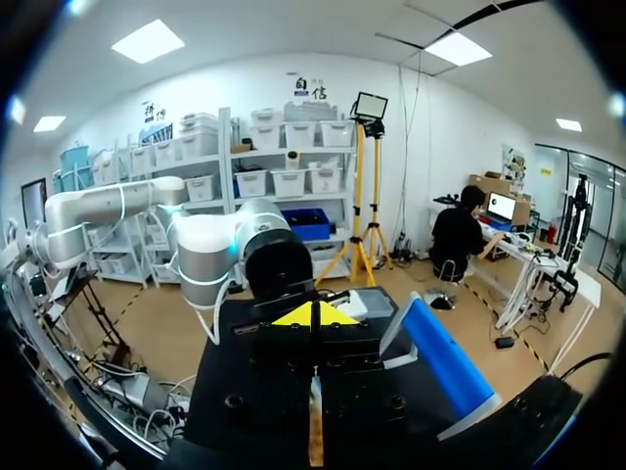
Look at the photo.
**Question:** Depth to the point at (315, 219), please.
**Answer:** 2.20 metres

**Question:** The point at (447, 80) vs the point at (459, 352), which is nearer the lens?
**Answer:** the point at (459, 352)

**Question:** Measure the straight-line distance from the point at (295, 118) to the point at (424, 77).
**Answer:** 1.97 metres

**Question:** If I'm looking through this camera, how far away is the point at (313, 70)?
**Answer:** 1.87 metres

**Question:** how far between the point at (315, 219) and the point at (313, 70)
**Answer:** 1.77 metres

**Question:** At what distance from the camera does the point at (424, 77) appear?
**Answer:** 2.02 metres

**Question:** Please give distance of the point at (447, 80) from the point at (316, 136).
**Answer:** 2.37 metres

